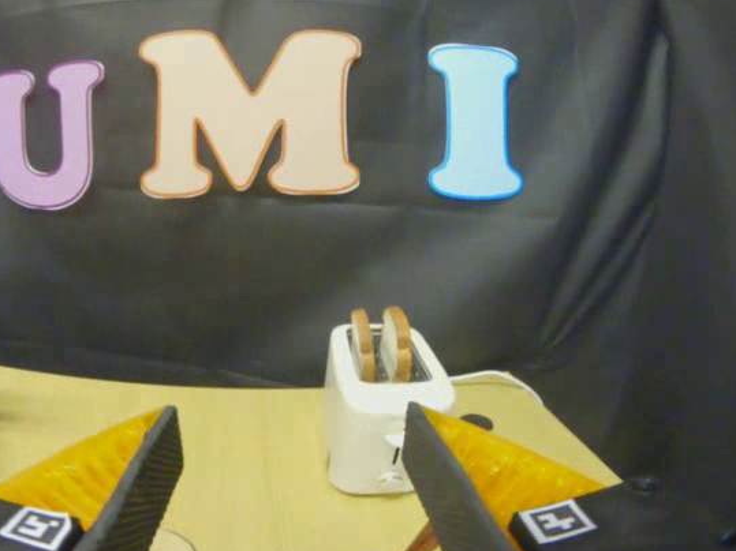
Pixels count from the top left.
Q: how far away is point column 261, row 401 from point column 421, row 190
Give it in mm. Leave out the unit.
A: 479
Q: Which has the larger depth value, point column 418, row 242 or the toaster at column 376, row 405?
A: point column 418, row 242
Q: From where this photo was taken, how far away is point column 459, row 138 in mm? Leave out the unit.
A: 735
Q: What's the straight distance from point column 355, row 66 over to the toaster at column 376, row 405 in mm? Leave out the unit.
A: 619
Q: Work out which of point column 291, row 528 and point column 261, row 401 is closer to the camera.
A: point column 291, row 528
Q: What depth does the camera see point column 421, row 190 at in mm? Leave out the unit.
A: 749
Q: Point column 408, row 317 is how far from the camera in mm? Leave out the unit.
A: 785
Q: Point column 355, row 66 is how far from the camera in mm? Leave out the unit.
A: 687
